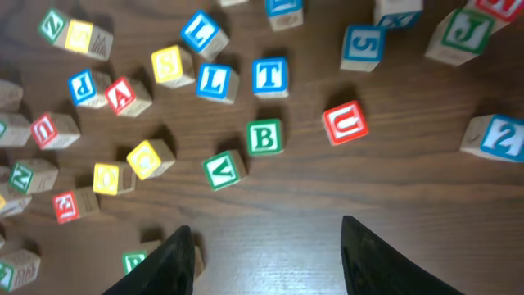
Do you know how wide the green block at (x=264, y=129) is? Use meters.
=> Maybe 0.032 m.
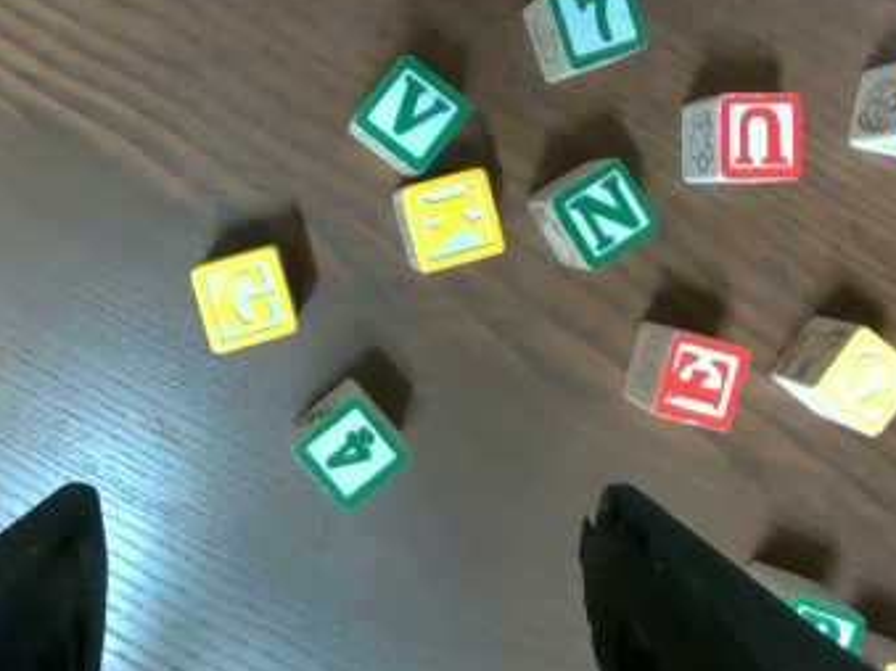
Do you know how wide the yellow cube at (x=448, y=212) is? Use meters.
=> Maybe 0.033 m.
